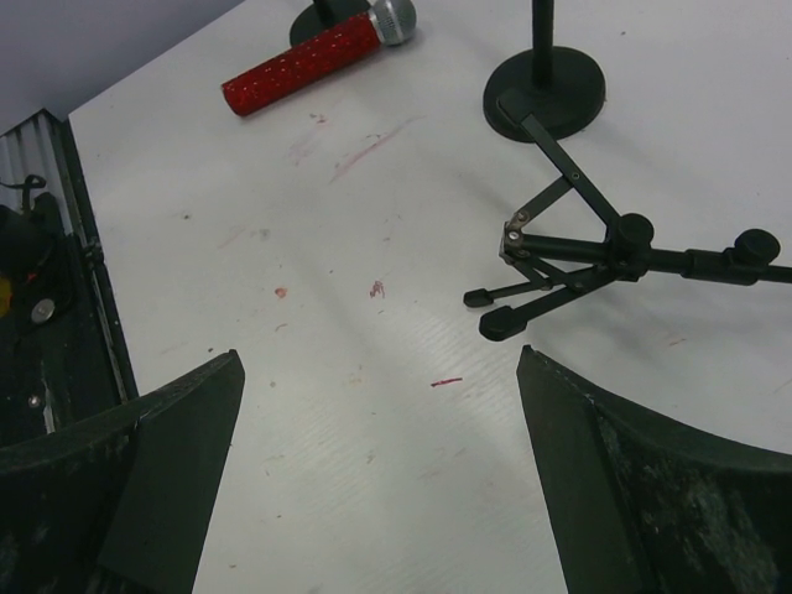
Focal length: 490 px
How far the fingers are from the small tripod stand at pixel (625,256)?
About 0.20 m straight-line.

